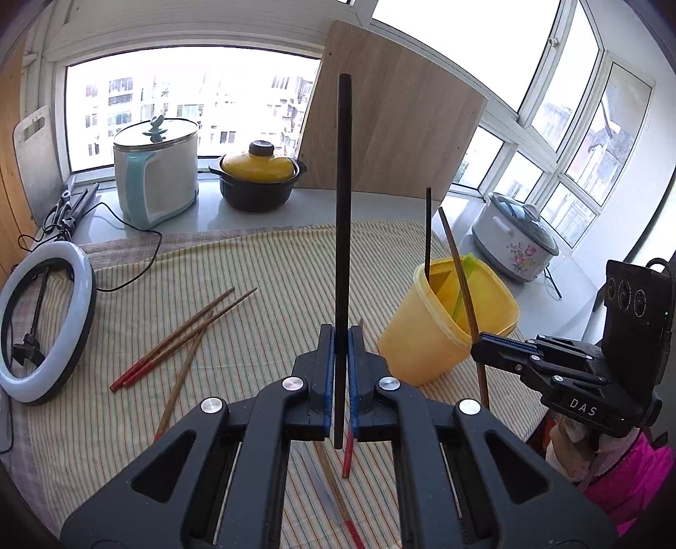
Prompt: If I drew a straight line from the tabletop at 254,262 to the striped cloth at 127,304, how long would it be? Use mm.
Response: Approximately 205 mm

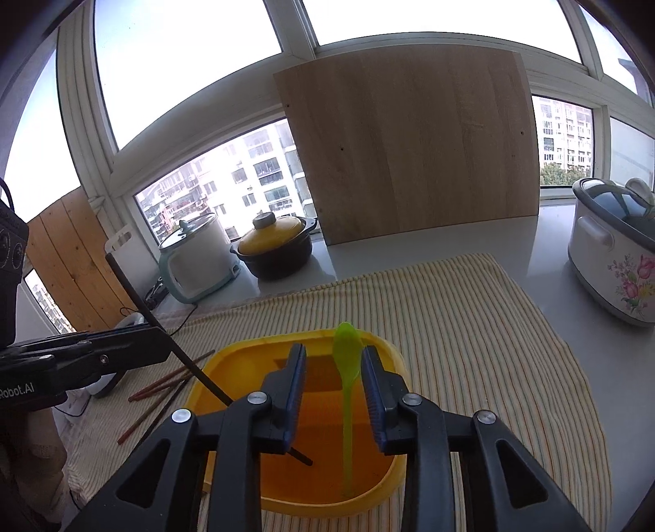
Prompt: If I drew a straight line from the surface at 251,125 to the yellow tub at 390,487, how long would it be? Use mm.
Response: Approximately 645 mm

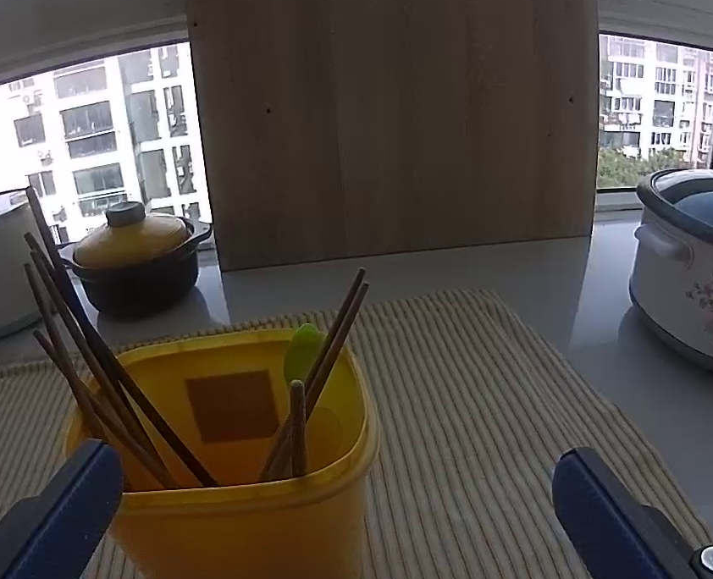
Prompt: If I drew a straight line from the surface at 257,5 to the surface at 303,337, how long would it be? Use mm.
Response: Approximately 472 mm

